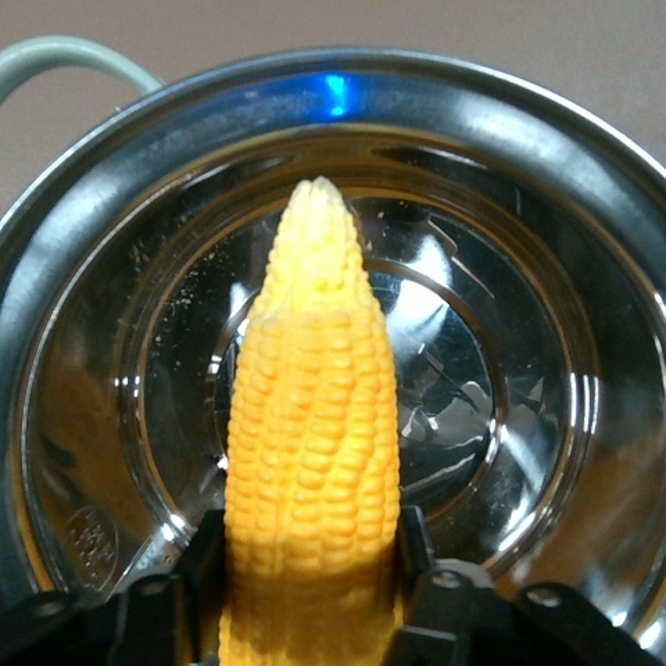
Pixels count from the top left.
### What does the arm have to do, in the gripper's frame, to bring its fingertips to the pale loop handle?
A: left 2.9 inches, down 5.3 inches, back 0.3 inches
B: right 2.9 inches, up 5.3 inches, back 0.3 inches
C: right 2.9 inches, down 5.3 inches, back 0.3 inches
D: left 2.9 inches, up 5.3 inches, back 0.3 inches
D

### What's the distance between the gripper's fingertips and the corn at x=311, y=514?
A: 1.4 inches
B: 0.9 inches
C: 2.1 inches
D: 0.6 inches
A

